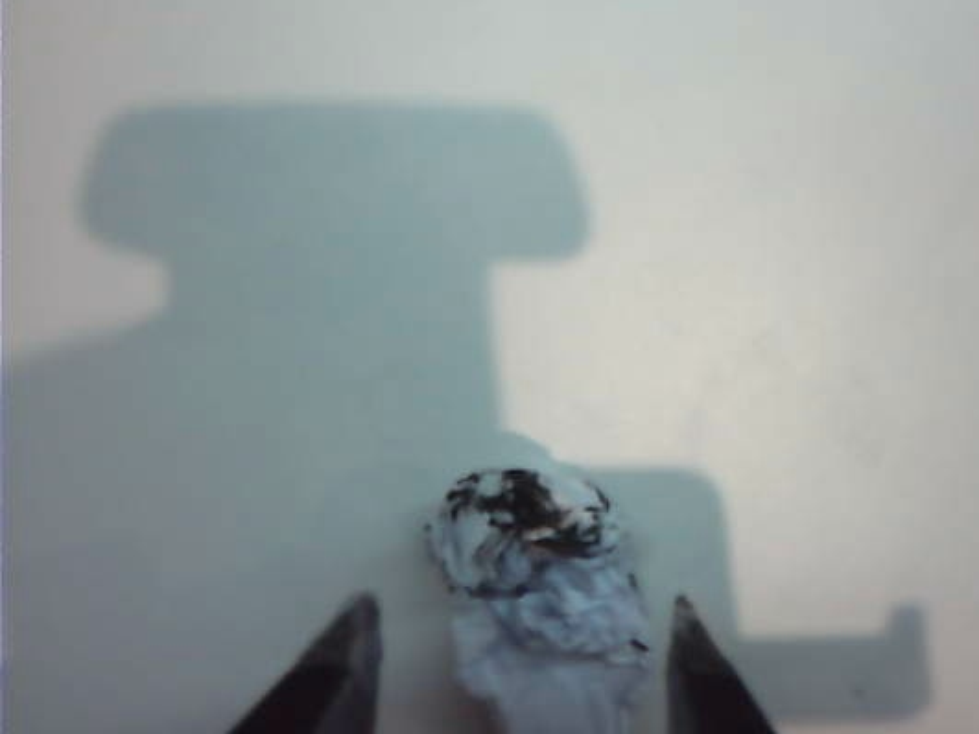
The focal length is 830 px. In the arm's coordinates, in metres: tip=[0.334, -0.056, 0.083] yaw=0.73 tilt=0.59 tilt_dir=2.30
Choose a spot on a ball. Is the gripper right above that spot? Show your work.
Ball: at (537, 559)
Spot straight below the gripper: (543, 560)
Error right in the picture ~ 0.000 m
Error up in the picture ~ 0.000 m
Picture right, in the arm's axes = (cos(yaw), sin(yaw)) = (cos(0.73), sin(0.73)) = (0.745, 0.667)
Picture up, in the arm's axes = (-sin(yaw), cos(yaw)) = (-0.667, 0.745)
Move = error right * picture right + error up * picture up = 0.000 * (0.745, 0.667) + 0.000 * (-0.667, 0.745) = (0.000, 0.000) m
Target = tip + move = (0.334, -0.056) + (0.000, 0.000) = (0.334, -0.056) m
Length of the move = sqrt(0.000**2 + 0.000**2) = 0.000 m
Lined up (within 0.02 m)? 0.000 < 0.02, so yes
